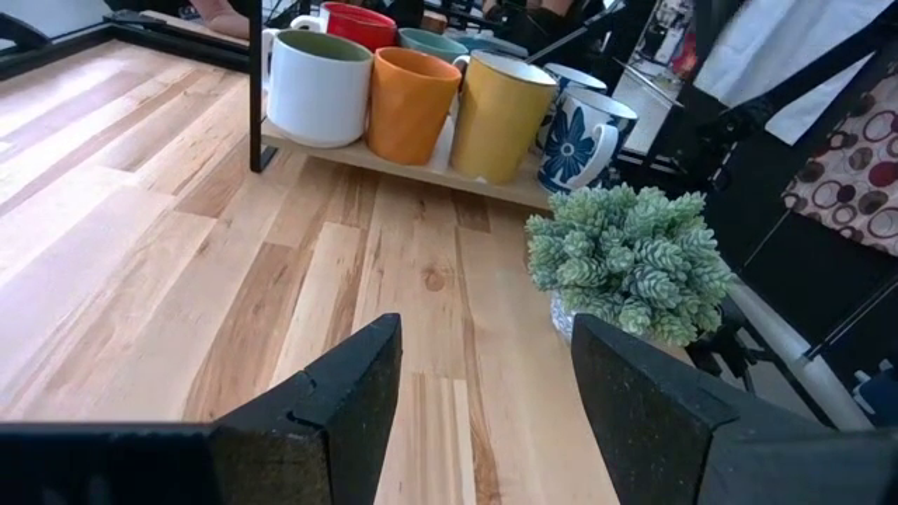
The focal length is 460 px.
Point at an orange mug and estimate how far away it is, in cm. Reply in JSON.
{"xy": [416, 82], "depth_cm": 42.4}
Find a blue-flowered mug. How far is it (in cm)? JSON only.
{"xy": [594, 121], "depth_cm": 46.2}
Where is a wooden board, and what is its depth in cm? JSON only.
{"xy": [522, 191], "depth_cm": 51.5}
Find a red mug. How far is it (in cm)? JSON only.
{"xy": [369, 27], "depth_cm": 50.8}
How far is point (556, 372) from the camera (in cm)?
36.8
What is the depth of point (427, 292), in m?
0.404
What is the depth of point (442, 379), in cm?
33.1
